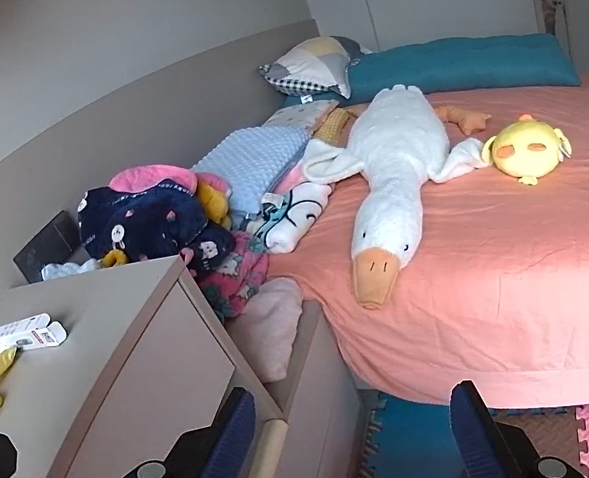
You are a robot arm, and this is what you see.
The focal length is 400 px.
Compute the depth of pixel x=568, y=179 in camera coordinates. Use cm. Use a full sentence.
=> Along the camera's viewing axis, pixel x=568, y=179 is 78 centimeters out.
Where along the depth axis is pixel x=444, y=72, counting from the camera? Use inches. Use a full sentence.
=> In camera coordinates, pixel x=444, y=72 has a depth of 61 inches.
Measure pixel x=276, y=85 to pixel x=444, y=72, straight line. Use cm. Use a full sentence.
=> The distance separating pixel x=276, y=85 and pixel x=444, y=72 is roughly 76 centimeters.
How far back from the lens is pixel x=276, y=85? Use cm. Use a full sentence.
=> Seen from the camera, pixel x=276, y=85 lies at a depth of 176 centimeters.
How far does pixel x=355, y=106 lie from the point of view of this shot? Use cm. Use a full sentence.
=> Looking through the camera, pixel x=355, y=106 is about 168 centimeters away.
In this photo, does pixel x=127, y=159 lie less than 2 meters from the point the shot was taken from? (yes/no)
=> yes
